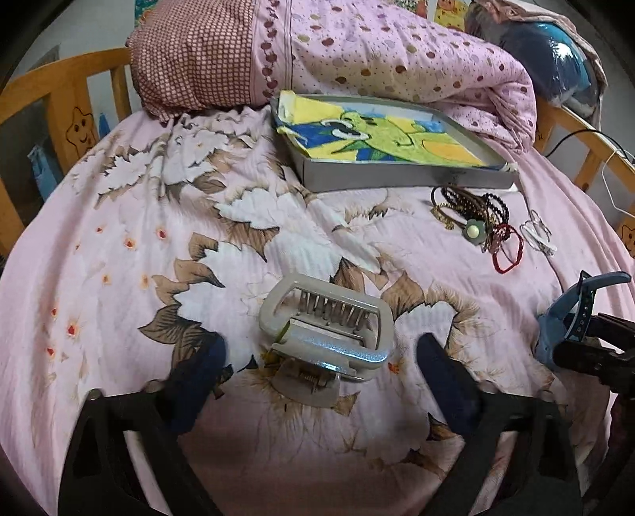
Q: Find the depth of the tray at [396, 178].
A: 22.4 centimetres
Q: ok so point [211, 254] and point [342, 117], which one is further away from the camera in this shot
A: point [342, 117]
Q: quick q: point [271, 79] under 70 centimetres from the cam?
A: yes
Q: How far apart are point [342, 117] and the tray at [396, 178] in real space, point to point?
A: 21.5 centimetres
Q: What is the depth value of point [253, 109]?
A: 36.9 centimetres
Q: Am I right that point [299, 161] is closer to the camera than point [460, 186], or not?
A: yes
